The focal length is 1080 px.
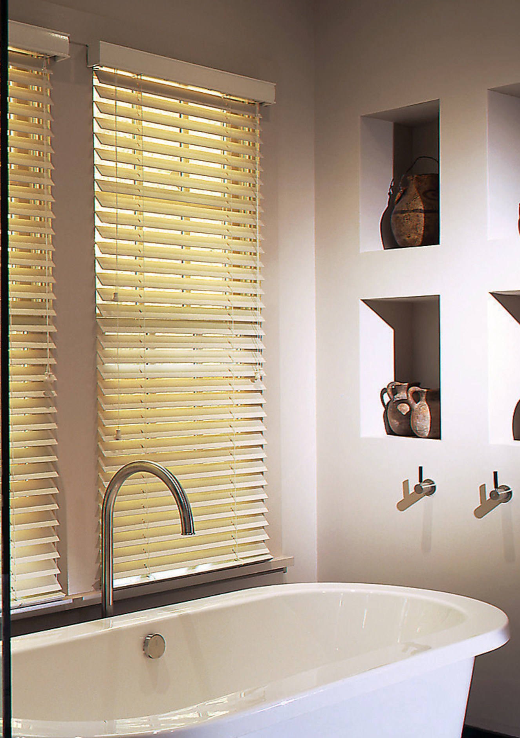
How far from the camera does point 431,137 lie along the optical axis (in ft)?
14.3

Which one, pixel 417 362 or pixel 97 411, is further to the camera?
pixel 417 362

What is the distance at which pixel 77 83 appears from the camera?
3475mm

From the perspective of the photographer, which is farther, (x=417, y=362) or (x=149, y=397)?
(x=417, y=362)

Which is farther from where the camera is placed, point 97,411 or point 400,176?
point 400,176

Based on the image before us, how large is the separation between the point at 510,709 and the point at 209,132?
2.25 meters

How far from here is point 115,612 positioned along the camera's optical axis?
11.7ft

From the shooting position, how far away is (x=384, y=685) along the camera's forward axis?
2701 millimetres

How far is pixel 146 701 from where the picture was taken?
3087mm

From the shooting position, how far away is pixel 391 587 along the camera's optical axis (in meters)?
3.51

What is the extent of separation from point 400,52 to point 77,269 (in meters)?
1.48

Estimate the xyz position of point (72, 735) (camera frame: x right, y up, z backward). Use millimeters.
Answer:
(-384, -749, -2154)

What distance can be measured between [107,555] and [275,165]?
1723 millimetres

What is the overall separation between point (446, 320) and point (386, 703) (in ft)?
5.06

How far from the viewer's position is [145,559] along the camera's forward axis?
11.7 ft

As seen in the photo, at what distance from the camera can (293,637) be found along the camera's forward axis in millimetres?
3476

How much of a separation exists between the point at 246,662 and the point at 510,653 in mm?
948

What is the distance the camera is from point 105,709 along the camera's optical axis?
2990 mm

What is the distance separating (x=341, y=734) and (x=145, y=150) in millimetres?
2001

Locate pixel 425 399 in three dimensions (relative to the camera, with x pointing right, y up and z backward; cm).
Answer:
(61, -12, -404)

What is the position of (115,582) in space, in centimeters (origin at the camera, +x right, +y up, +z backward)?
(-47, -69, -345)
